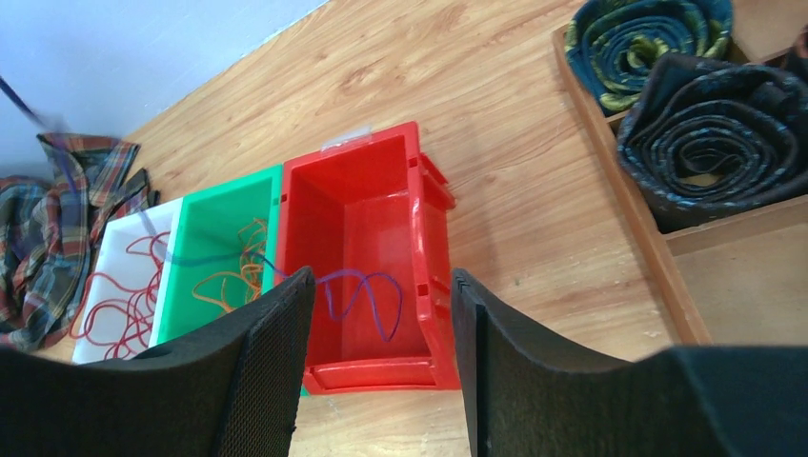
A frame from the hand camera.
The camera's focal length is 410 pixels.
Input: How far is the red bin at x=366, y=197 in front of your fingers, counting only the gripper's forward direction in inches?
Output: ~7.2 inches
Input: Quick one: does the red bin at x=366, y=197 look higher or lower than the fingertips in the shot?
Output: higher
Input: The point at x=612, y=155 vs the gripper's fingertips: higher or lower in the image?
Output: higher
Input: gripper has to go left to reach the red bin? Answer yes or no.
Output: yes
